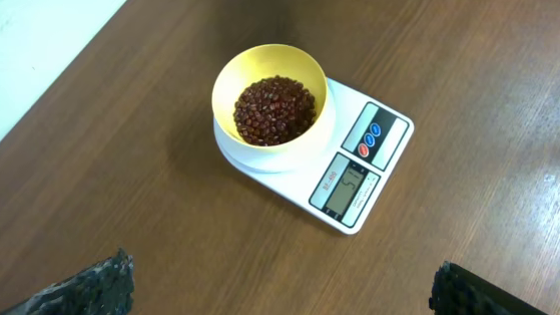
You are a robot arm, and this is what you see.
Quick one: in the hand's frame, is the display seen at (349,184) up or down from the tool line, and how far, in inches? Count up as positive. -4
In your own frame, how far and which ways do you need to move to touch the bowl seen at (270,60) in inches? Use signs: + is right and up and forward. [-1, +1, +12]
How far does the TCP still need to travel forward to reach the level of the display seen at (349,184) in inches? 10
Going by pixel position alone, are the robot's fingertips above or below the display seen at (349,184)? below
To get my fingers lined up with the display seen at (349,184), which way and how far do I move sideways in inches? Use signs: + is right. +3
